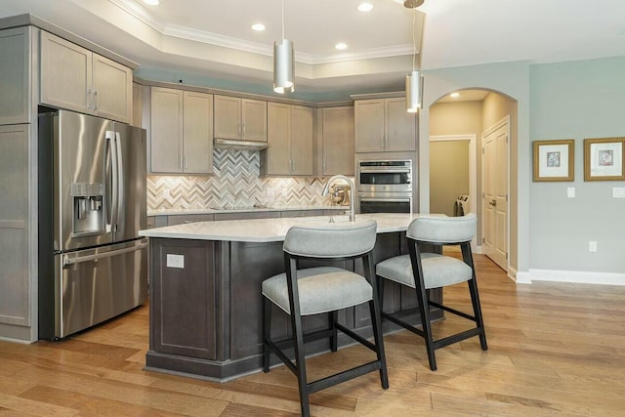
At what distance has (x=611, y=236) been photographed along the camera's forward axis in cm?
443

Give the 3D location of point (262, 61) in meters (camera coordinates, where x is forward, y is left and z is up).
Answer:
(4.69, 0.63, 1.86)

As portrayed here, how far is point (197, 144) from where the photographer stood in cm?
470

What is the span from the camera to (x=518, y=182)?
4.54 metres

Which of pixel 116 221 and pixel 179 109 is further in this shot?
pixel 179 109

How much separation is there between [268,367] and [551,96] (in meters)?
4.58

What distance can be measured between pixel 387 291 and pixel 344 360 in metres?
0.71

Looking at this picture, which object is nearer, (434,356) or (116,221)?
(434,356)

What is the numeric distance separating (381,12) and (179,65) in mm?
2478

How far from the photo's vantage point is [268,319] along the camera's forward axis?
7.43 feet

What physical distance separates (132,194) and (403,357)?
271cm

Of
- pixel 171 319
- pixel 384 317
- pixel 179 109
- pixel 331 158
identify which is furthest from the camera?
pixel 331 158

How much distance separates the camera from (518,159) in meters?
4.55

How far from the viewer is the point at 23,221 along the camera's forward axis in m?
2.84

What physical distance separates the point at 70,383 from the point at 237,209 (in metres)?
2.92

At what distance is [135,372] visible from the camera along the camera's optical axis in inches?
92.4

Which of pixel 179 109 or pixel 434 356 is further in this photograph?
pixel 179 109

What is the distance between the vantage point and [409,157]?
4.92 m

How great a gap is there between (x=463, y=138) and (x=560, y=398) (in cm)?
572

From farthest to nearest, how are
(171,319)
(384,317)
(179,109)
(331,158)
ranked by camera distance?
(331,158) > (179,109) > (384,317) > (171,319)

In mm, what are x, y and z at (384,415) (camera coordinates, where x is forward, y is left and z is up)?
(1873, -361, -1041)

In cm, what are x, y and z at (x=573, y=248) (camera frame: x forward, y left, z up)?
(454, -319, -49)

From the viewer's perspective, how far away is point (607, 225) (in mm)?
4438
